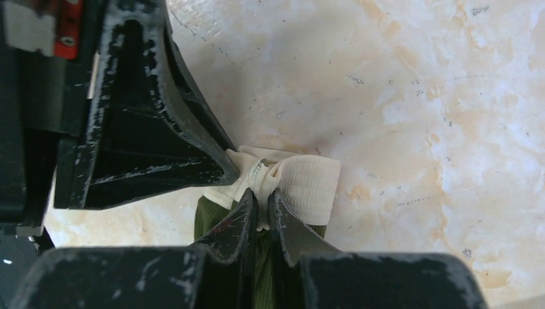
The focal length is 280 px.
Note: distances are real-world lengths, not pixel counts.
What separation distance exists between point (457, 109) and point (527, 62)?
0.158 feet

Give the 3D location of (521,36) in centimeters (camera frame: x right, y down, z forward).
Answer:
(15.0, -7.2, 16.6)

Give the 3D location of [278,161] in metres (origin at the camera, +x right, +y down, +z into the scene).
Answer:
(0.004, 0.003, 0.172)

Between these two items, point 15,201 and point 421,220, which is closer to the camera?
point 15,201

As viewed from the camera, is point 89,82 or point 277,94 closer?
point 89,82

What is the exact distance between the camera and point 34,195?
0.098 metres

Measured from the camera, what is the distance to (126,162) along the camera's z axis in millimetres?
115

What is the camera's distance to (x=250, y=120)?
0.176 metres

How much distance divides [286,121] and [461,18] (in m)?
0.122

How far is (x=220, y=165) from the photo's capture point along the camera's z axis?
0.461 ft

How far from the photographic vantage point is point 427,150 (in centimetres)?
17.7

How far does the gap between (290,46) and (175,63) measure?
0.084 meters

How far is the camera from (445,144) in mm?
176

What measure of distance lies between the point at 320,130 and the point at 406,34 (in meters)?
0.077

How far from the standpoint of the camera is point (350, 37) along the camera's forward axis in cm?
16.8

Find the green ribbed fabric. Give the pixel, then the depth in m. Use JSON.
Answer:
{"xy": [209, 218], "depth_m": 0.173}

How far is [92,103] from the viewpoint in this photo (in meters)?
0.073
